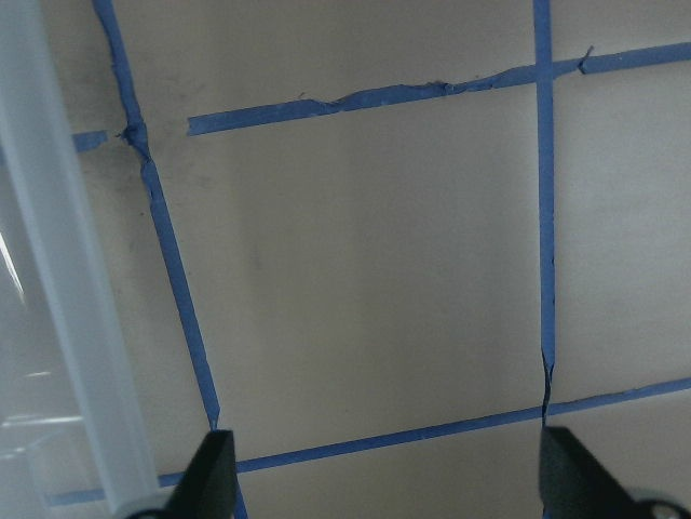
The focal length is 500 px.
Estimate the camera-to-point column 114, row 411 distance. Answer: 340 millimeters.
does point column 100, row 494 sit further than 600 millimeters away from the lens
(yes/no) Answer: No.
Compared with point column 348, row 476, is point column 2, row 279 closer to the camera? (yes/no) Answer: Yes.
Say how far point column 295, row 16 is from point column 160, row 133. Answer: 101 millimeters.
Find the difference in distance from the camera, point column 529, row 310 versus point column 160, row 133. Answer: 61 millimeters.
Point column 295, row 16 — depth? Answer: 276 millimeters.
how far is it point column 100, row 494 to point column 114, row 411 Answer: 72 millimeters.
